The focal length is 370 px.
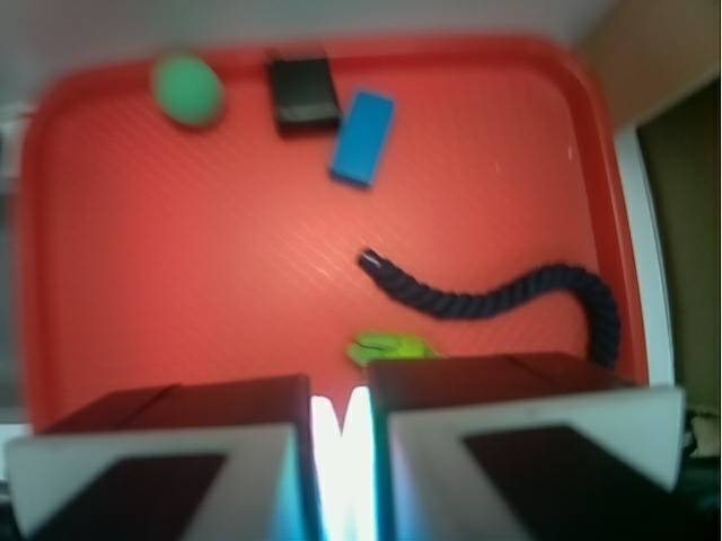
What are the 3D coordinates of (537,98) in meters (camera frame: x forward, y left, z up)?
(0.245, -0.133, 0.121)

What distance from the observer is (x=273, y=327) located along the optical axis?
230 mm

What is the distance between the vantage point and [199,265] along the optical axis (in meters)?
0.23

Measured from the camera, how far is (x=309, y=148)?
238 mm

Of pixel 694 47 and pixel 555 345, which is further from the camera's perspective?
pixel 555 345

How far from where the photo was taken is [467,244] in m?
0.24

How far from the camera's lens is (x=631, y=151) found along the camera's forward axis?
0.25 meters

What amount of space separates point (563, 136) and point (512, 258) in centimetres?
9.3

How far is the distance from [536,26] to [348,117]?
143mm

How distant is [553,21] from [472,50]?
0.06m

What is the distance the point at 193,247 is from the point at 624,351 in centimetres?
28.1

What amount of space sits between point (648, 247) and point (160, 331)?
0.33 meters

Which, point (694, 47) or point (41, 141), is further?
point (41, 141)

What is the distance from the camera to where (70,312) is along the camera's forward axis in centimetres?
22.6

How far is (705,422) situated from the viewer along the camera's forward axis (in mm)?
231

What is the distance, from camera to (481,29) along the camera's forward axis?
0.24 meters

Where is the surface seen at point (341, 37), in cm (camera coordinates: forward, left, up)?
(23.7, 0.1, 15.6)

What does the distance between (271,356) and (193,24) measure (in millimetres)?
211

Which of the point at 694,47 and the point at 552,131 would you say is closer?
the point at 694,47

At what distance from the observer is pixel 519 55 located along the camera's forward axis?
242 millimetres

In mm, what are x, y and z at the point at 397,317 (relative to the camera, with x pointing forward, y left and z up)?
(232, -34, -26)
